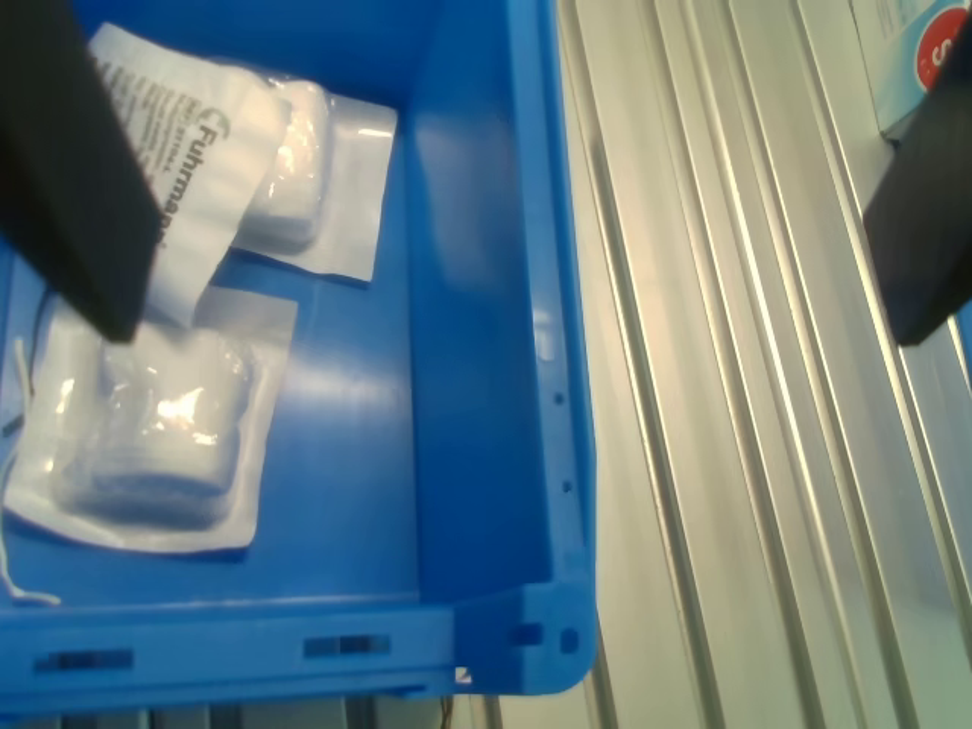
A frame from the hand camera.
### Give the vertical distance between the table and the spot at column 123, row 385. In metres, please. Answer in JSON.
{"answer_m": 0.032}

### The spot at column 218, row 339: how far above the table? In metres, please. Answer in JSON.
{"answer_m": 0.035}

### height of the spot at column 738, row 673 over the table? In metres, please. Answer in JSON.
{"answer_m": 0.000}

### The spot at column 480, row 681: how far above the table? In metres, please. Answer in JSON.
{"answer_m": 0.086}

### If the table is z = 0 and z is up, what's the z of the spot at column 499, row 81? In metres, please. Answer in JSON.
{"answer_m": 0.110}

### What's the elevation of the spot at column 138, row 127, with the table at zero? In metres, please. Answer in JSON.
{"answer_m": 0.052}

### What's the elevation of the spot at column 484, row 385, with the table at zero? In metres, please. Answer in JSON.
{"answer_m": 0.080}

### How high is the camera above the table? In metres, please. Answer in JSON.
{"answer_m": 0.308}

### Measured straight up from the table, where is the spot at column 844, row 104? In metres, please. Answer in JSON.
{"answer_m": 0.000}

